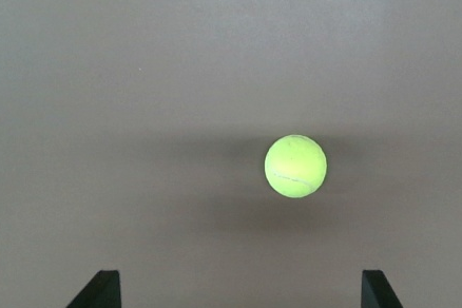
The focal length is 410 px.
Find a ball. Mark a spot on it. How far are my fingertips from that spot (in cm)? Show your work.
Where the fingertips would meet: at (242, 277), depth ≈ 16.4 cm
Ball: at (296, 166), depth ≈ 41.4 cm
Forward = object depth − fingertip depth = 41.4 − 16.4 = 25.0 cm
Right of the fingertips ≈ 3.9 cm
Down from the fingertips ≈ -1.8 cm
Total distance = √(forward² + right² + down²) = √(25.0² + 3.9² + (-1.8)²) = 25.4 cm
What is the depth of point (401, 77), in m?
0.449
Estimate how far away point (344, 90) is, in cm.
45.3
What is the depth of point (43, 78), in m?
0.460
